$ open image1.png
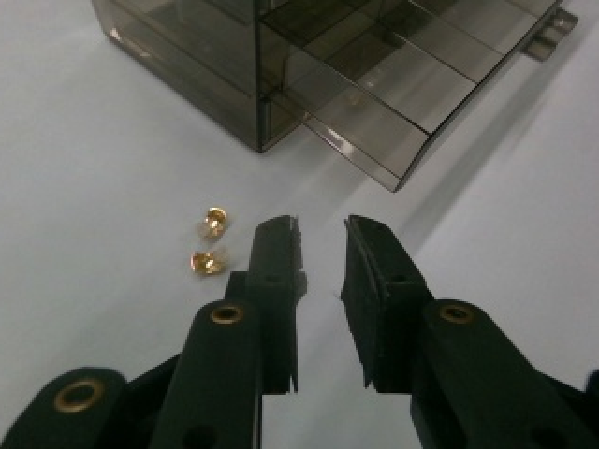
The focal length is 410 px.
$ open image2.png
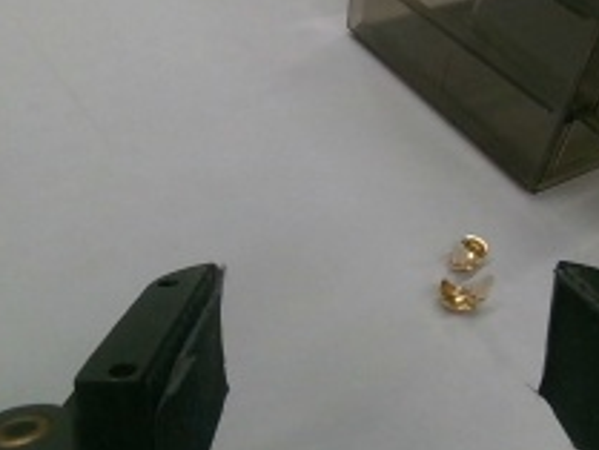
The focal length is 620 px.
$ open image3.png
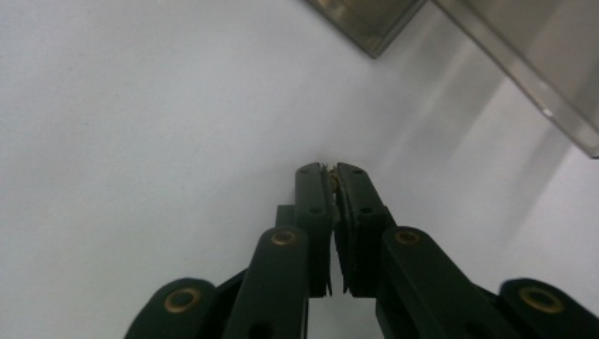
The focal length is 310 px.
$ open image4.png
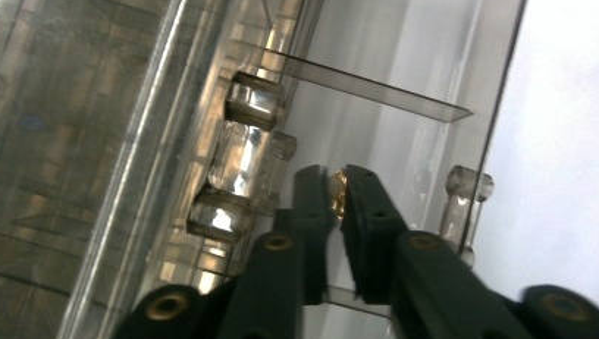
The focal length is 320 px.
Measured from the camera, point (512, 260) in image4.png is 0.15m away.
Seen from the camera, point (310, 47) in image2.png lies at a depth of 0.30m.
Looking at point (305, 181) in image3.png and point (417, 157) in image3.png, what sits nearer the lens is point (305, 181) in image3.png.
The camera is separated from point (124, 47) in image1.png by 0.23m.
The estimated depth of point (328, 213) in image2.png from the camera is 0.22m.
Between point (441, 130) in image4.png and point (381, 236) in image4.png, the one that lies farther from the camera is point (441, 130) in image4.png.
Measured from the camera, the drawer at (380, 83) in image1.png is 0.23m away.
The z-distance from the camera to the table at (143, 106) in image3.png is 0.11m.
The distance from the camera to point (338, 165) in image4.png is 0.15m.
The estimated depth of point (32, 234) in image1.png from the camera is 0.17m.
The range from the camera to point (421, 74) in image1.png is 0.24m.
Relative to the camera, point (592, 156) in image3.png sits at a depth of 0.09m.
